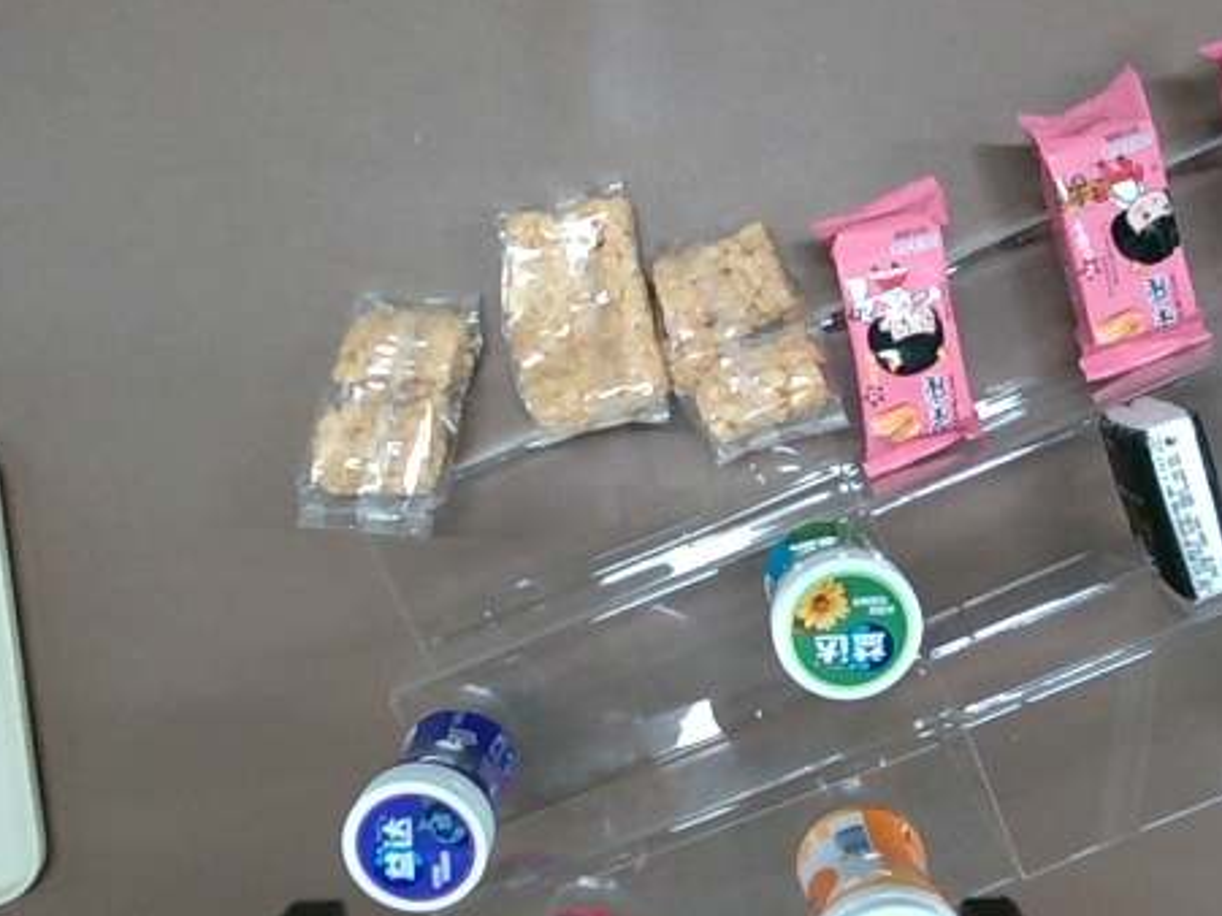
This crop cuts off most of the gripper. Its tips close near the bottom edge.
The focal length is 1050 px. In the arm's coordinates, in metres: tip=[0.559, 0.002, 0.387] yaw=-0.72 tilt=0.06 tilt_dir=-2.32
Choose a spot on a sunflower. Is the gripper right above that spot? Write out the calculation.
Sunflower: at (822, 605)
Spot straight below the gripper: (715, 515)
Error right in the image ≈ 0.042 m
Error up in the image ≈ -0.010 m
Image right, in the arm's axes = (cos(yaw), sin(yaw)) = (cos(-0.72), sin(-0.72)) = (0.752, -0.659)
Image up, in the arm's axes = (-sin(yaw), cos(yaw)) = (0.659, 0.752)
Move = error right · image right + error up · image up = 0.042 · (0.752, -0.659) + (-0.010) · (0.659, 0.752) = (0.025, -0.035) m
Goal = tip + move = (0.559, 0.002) + (0.025, -0.035) = (0.584, -0.033) m
Distance to move = √(0.025² + (-0.035)²) = 0.043 m
Lined up (within 0.02 m)? 0.043 ≥ 0.02, so no
